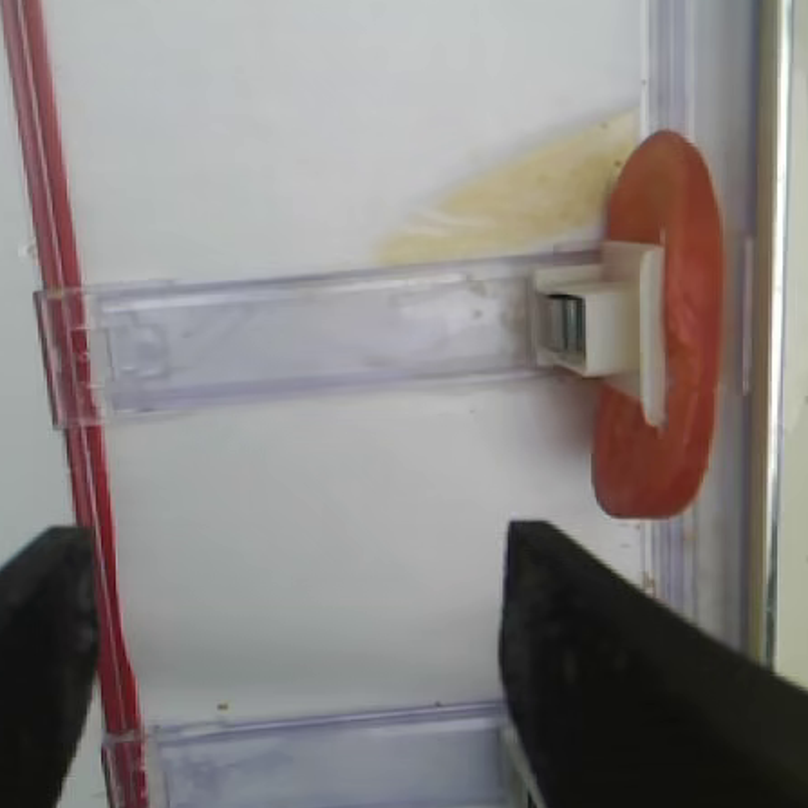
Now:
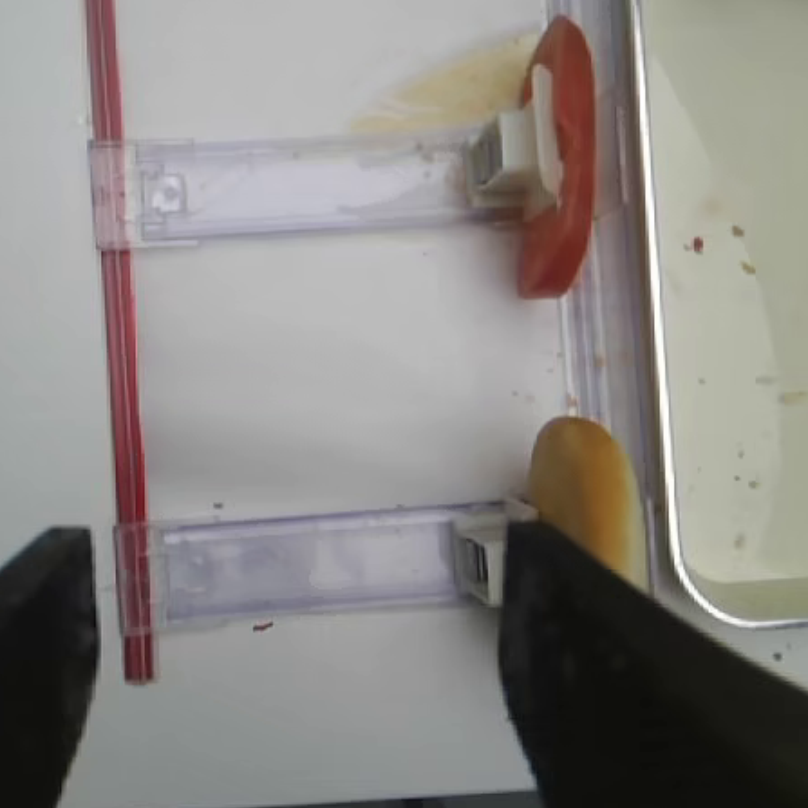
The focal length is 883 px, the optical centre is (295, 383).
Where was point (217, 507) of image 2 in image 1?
[222, 708]
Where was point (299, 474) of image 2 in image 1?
[318, 674]
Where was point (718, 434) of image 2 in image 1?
out of view
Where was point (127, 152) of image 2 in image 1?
[87, 303]
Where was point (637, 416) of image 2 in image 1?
[728, 601]
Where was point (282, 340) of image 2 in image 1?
[295, 523]
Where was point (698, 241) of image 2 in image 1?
out of view
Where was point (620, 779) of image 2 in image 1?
on the gripper
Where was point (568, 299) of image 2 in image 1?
hidden
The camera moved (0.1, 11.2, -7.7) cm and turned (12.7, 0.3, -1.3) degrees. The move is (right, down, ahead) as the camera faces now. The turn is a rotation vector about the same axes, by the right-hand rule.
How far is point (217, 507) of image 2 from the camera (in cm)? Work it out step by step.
Same point in image 1: (222, 708)
Lens distortion: small
Without the rotation = (222, 708) rotated by (-12.7, -0.3, 1.3) degrees = (198, 952)
Shift in y = 952 - 507 = 445 px
Pixels from centre = 952 - 383 = 569 px
Depth = (focal length * move down - pixels from centre * move ahead) / shift = (883 * 11.2 - 569 * (-7.7)) / 445 = (9889.6 - (-4381.3)) / 445 = 14270.9 / 445 = 32.1 cm
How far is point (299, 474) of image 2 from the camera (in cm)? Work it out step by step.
Same point in image 1: (318, 674)
Lens distortion: small
Without the rotation = (318, 674) rotated by (-12.7, -0.3, 1.3) degrees = (306, 913)
Shift in y = 913 - 474 = 439 px
Pixels from centre = 913 - 383 = 530 px
Depth = (focal length * move down - pixels from centre * move ahead) / shift = (883 * 11.2 - 530 * (-7.7)) / 439 = (9889.6 - (-4081)) / 439 = 13970.6 / 439 = 31.8 cm
